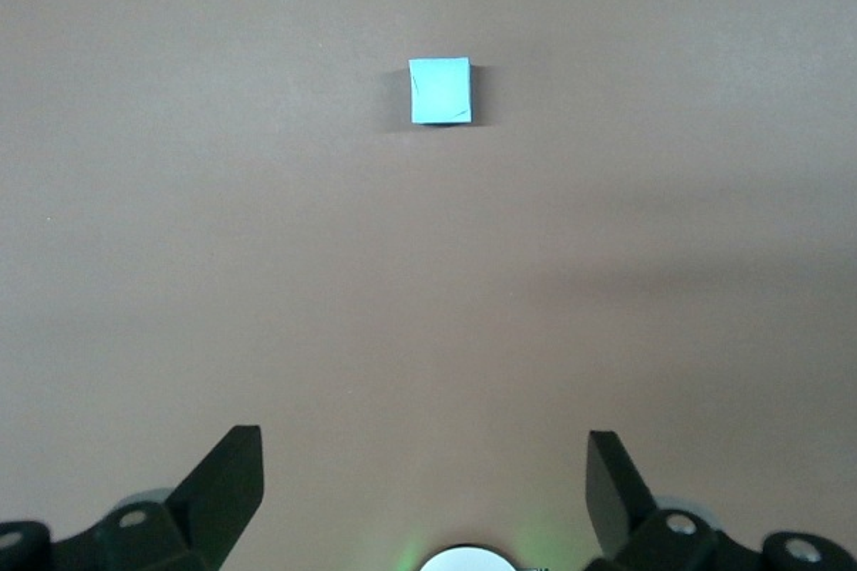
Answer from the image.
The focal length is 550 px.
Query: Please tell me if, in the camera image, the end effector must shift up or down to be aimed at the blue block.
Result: Shift up.
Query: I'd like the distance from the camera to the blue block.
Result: Its depth is about 0.54 meters.
